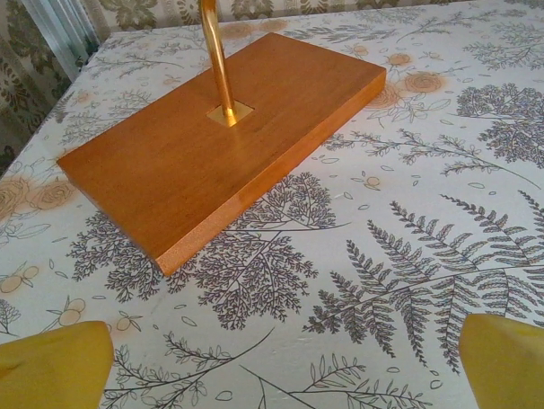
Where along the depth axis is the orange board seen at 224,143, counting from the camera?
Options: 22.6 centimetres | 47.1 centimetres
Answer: 22.6 centimetres
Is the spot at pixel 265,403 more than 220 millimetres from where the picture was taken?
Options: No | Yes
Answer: No
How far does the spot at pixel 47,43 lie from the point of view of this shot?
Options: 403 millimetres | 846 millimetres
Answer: 403 millimetres
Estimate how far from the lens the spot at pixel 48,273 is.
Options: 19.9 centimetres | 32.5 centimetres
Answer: 19.9 centimetres
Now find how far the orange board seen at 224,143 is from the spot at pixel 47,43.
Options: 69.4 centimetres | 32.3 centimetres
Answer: 32.3 centimetres
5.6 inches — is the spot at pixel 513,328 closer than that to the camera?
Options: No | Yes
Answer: Yes
